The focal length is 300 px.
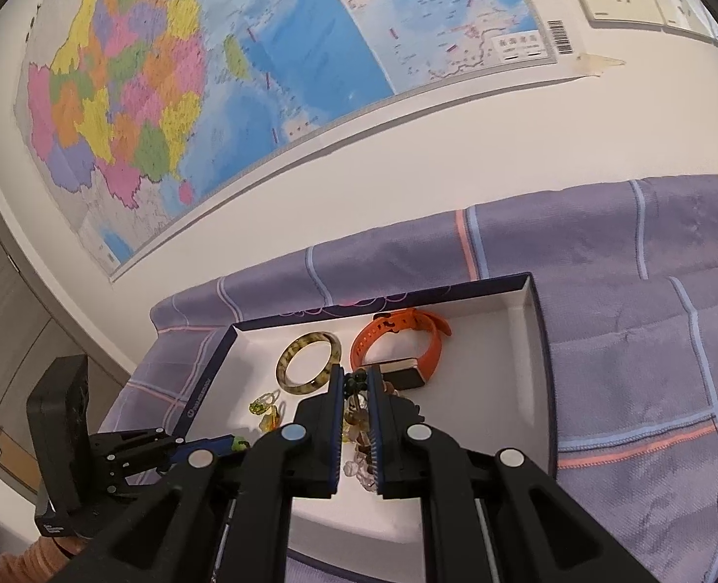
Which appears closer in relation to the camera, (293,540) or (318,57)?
(293,540)

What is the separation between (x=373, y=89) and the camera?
0.661ft

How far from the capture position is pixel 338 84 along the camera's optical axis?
0.204 meters

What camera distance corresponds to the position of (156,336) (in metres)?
0.742

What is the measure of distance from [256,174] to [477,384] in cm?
28.0

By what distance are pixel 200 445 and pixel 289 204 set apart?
247 millimetres

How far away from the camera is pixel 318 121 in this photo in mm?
232

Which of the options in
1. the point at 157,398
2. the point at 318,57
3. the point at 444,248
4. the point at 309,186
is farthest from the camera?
the point at 157,398

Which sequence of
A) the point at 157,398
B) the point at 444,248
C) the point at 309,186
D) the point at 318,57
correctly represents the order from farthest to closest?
the point at 157,398 → the point at 309,186 → the point at 444,248 → the point at 318,57

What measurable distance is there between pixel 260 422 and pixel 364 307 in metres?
0.134

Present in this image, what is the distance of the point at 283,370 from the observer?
0.262 m

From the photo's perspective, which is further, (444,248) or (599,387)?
(444,248)

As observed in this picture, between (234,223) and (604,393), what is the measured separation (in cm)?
39.7

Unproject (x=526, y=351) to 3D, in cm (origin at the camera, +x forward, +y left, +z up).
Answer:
(17.1, -10.9, -3.8)

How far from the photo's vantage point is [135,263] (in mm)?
492

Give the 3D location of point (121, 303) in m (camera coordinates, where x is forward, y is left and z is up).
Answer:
(0.683, 0.696, -0.030)

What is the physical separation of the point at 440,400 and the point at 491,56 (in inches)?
9.77

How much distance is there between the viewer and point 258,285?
37.6cm

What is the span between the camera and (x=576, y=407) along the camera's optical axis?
131 millimetres

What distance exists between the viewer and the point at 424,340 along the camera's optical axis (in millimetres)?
218

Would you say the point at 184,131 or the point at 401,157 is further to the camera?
the point at 184,131

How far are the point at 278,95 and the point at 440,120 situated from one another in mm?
141

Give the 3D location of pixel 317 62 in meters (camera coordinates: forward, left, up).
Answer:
(0.192, 0.032, 0.187)
